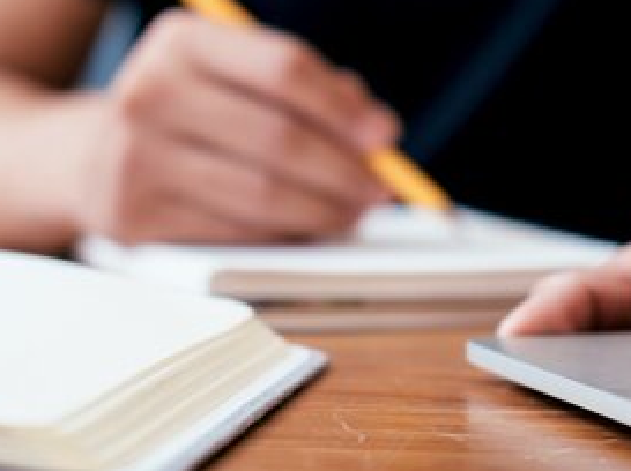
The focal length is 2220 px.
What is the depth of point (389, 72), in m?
0.99
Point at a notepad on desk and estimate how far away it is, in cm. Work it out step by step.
Location: (368, 271)
Edge pixels: (86, 262), (613, 248)
Span in pixels = √((613 - 86)² + (262 - 248)²) = 527 px
Physical span ≈ 16.1 cm
Depth = focal length · physical span / span in pixels = 2220 · 16.1 / 527 = 67.8 cm
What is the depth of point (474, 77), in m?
0.99
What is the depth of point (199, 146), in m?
0.78
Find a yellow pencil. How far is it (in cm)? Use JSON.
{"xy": [223, 10], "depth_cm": 87.0}
